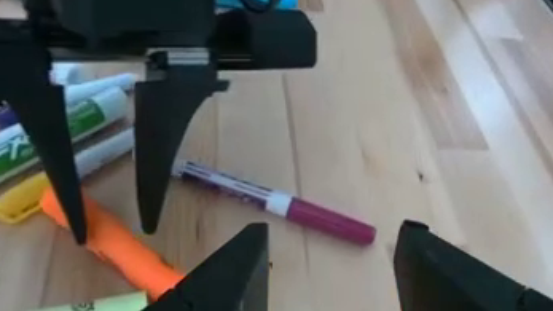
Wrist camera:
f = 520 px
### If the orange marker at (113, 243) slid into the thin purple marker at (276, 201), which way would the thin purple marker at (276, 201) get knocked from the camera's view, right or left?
right

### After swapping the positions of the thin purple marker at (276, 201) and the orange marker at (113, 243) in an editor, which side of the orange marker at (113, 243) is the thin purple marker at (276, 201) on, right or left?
left

